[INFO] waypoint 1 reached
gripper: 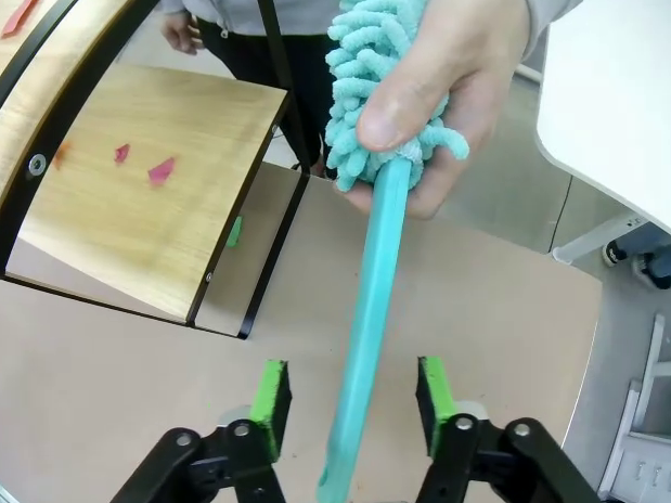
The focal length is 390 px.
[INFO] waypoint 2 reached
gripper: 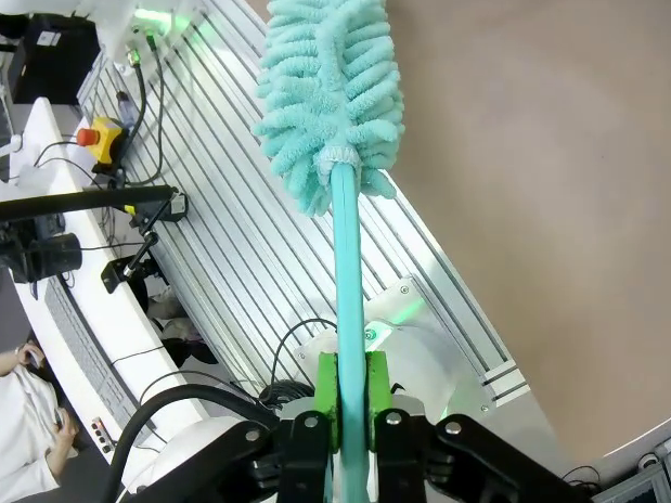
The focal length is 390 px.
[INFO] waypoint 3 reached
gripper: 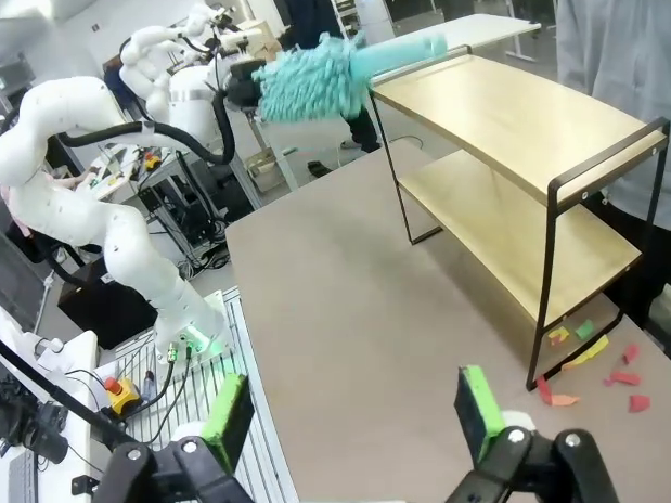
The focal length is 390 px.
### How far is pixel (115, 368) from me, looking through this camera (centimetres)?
102.7 cm

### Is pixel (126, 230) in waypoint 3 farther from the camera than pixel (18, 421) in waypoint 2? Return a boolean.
false

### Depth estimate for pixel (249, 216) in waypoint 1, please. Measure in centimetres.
44.8 cm

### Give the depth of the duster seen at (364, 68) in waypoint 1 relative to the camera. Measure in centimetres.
16.6 cm

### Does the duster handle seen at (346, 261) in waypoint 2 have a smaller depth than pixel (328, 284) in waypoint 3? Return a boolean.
true

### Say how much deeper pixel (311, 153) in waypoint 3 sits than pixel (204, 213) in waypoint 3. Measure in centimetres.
73.5 cm

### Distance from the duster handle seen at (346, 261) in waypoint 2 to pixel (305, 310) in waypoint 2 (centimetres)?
48.1 cm

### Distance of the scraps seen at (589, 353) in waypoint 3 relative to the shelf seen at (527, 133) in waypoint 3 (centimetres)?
35.7 cm

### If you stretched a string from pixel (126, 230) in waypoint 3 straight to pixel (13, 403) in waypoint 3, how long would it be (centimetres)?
68.4 cm

